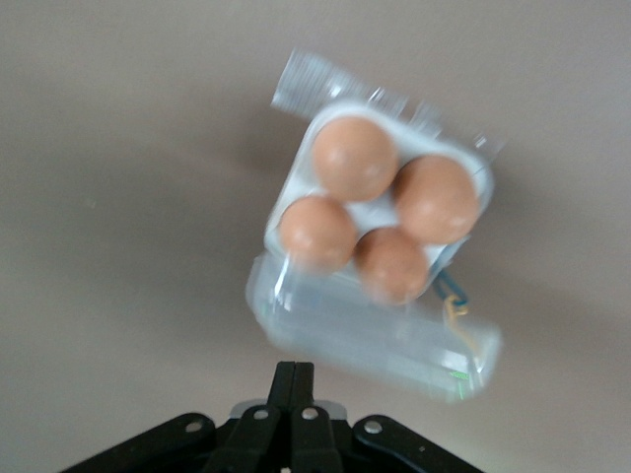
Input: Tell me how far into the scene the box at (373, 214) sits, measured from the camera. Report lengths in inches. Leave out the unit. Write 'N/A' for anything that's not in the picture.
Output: 8.1
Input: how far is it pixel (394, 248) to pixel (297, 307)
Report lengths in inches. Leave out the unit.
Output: 3.4
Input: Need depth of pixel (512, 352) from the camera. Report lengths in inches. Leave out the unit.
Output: 11.9
